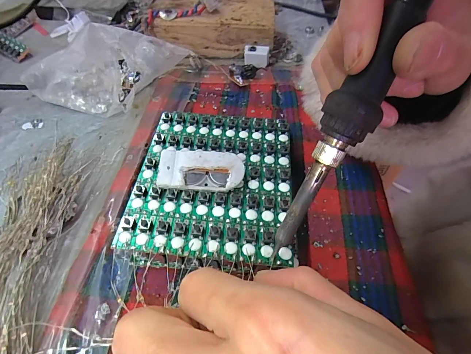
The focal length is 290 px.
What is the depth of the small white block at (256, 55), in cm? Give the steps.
Endpoints: (244, 56), (269, 56)
True span ≈ 2.8 cm
Span in pixels = 269 - 244 = 25 px
Depth = focal length · true span / span in pixels = 290 · 2.8 / 25 = 32.5 cm
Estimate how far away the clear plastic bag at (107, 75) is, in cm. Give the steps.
Endpoints: (22, 81), (192, 53)
True span ≈ 15.5 cm
Span in pixels = √((192 - 22)² + (81 - 53)²) = 172 px
Depth = focal length · true span / span in pixels = 290 · 15.5 / 172 = 26.1 cm
